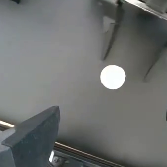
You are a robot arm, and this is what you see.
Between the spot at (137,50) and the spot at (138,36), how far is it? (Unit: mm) 19mm
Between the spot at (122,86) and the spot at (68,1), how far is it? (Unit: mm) 147mm
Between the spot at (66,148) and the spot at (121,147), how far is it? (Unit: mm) 84mm
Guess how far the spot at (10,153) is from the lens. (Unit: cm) 5.7cm
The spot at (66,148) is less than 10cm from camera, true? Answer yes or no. No
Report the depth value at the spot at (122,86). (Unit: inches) 9.1in
